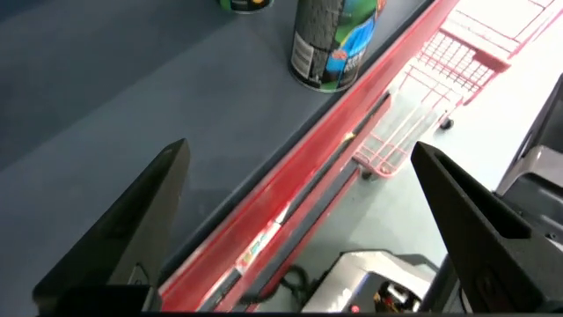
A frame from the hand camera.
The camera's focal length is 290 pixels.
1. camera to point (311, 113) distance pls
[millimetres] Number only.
261
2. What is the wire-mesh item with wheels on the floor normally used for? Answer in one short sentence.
It is normally used for carrying goods around, such as shopping.
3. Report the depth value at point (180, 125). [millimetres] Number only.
243
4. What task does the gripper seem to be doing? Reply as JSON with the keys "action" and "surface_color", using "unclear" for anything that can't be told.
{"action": "unclear", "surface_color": "dark gray"}
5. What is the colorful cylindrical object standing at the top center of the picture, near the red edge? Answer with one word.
Can
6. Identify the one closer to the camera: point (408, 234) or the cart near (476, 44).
cart near (476, 44)
